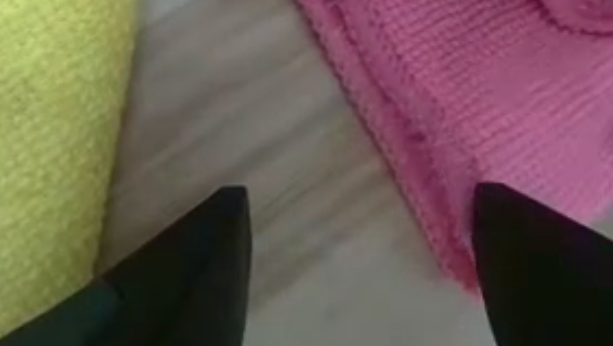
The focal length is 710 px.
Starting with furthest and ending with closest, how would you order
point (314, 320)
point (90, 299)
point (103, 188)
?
1. point (314, 320)
2. point (103, 188)
3. point (90, 299)

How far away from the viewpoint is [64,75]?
84mm

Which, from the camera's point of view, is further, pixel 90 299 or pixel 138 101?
pixel 138 101

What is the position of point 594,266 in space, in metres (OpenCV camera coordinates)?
(0.031, 0.010, 0.077)

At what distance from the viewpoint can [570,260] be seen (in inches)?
3.10

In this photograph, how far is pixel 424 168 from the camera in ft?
0.38

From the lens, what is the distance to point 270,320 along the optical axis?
11.1 centimetres

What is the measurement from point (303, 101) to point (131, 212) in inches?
1.24

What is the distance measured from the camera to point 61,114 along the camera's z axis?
85 mm

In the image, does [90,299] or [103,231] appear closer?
[90,299]

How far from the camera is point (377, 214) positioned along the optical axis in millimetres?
117

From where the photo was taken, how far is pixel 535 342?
86 mm

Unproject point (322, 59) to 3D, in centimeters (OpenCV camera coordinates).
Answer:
(0.3, -1.8, 11.3)

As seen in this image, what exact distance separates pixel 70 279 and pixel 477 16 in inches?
2.90

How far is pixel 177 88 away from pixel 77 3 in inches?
0.98

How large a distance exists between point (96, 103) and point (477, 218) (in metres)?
0.06

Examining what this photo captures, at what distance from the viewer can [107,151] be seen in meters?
0.09

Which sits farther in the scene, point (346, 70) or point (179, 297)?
point (346, 70)

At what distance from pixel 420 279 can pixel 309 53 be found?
4.2 centimetres

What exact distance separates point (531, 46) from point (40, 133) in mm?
79

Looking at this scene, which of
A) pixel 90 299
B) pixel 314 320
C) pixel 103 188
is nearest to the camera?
pixel 90 299

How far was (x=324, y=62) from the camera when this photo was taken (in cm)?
11.3

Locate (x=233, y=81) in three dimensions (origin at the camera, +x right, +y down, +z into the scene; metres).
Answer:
(-0.011, -0.014, 0.109)
